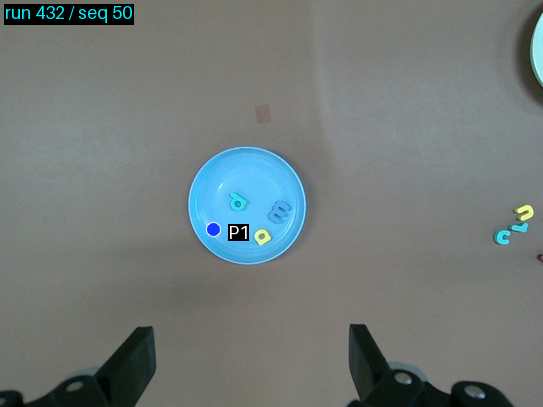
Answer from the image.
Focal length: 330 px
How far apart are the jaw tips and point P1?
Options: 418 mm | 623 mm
418 mm
